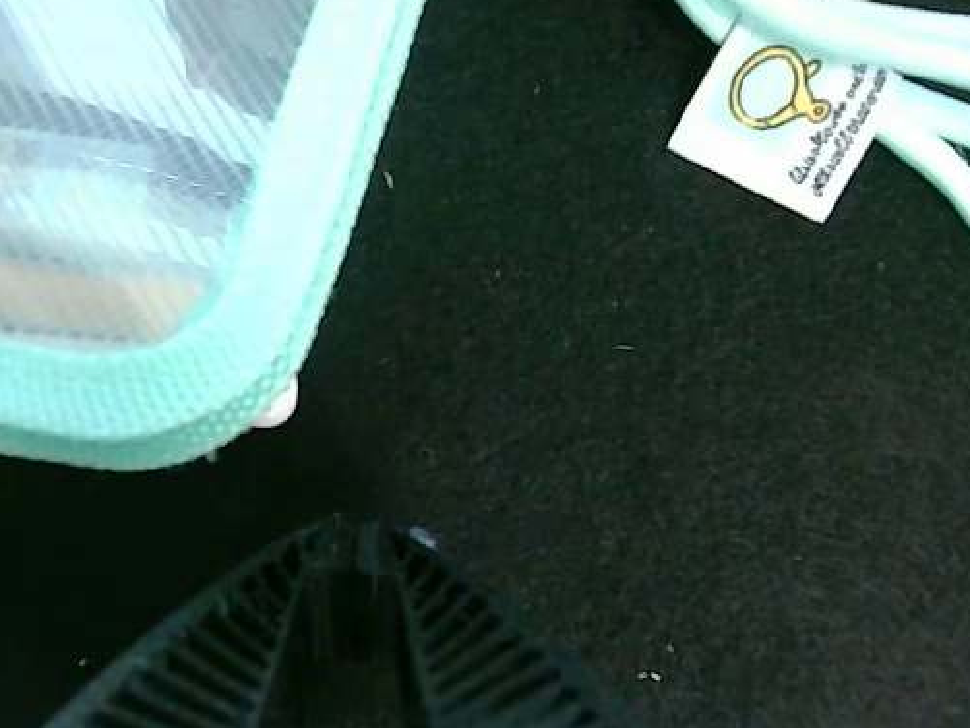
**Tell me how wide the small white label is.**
~0.030 metres

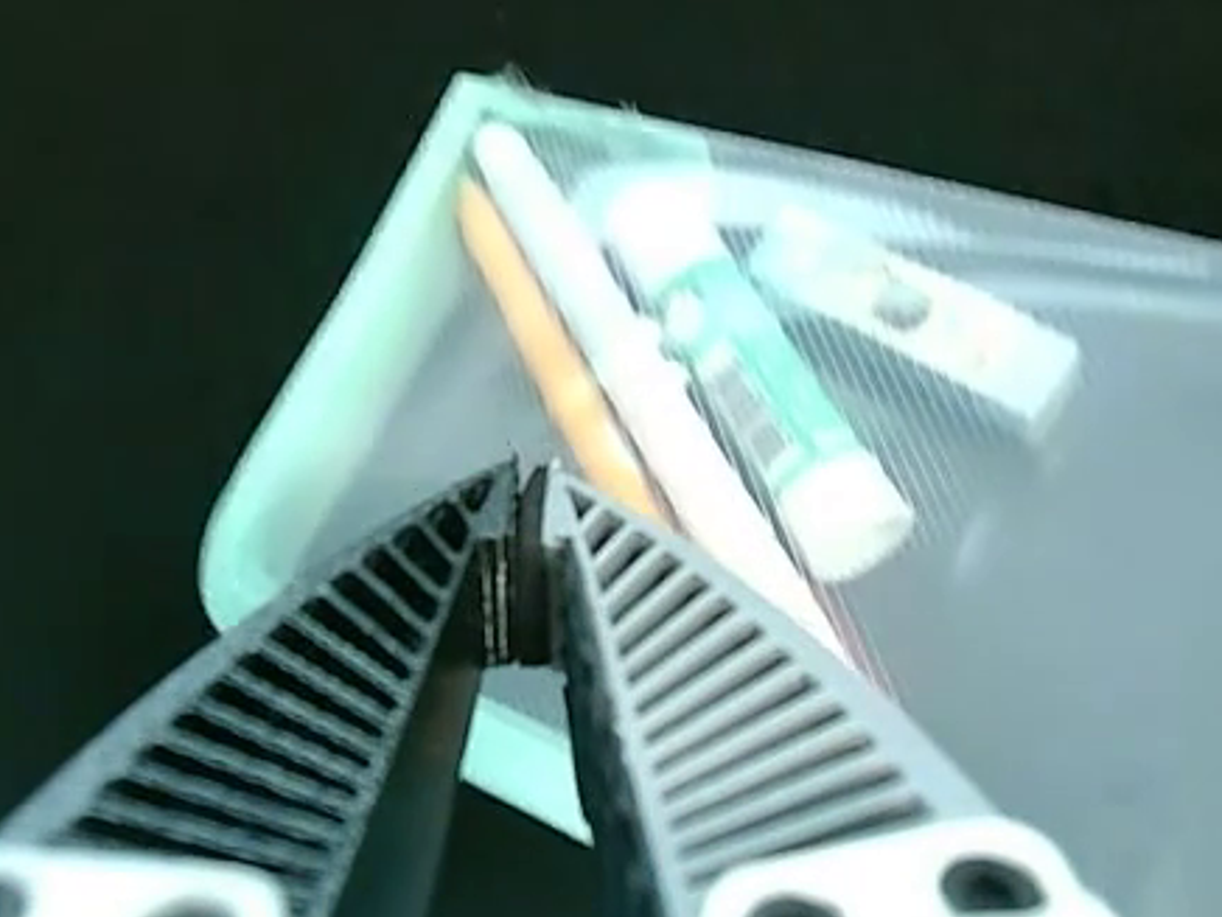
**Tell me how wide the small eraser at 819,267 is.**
~0.018 metres

